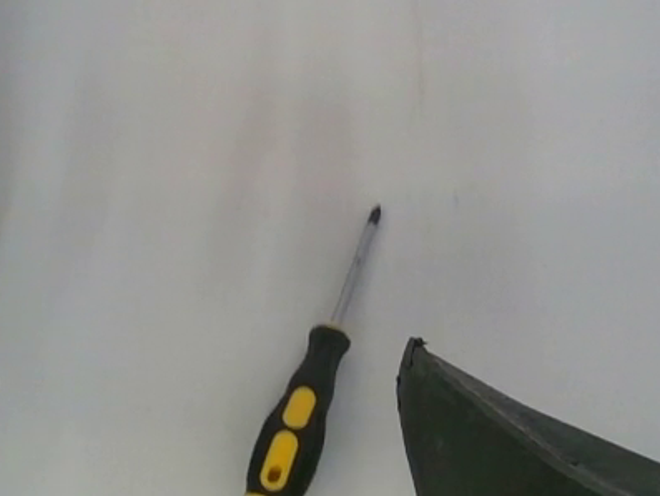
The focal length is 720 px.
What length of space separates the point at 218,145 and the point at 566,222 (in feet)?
0.572

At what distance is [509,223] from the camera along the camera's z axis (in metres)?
0.358

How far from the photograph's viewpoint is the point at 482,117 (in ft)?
1.295

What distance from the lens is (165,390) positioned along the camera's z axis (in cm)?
30.5

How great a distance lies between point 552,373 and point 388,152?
13.5cm

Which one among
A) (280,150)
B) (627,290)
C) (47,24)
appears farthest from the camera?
(47,24)

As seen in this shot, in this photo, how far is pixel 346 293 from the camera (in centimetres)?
33.1

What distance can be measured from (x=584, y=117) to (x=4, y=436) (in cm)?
32.3

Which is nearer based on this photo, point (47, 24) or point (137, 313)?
point (137, 313)

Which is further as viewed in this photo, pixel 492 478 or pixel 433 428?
pixel 433 428

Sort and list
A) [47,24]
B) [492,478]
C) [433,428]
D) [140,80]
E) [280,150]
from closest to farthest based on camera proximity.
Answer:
[492,478] → [433,428] → [280,150] → [140,80] → [47,24]

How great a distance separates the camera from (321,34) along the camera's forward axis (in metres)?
0.428

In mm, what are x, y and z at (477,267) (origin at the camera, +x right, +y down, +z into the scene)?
(65, 9, 345)

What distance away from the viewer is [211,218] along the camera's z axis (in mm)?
356

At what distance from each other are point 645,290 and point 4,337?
290 mm

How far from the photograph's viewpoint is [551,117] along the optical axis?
0.395 metres

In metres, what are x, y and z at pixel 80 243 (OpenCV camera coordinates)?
(-0.125, -0.002, 0.345)

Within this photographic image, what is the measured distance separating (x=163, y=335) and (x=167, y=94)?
0.499ft

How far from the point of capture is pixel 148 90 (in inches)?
15.87

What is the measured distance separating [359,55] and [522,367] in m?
0.198

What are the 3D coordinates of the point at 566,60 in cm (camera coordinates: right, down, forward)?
(12.3, -9.9, 41.7)

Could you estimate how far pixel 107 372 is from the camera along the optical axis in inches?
12.15

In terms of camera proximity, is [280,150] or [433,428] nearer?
[433,428]
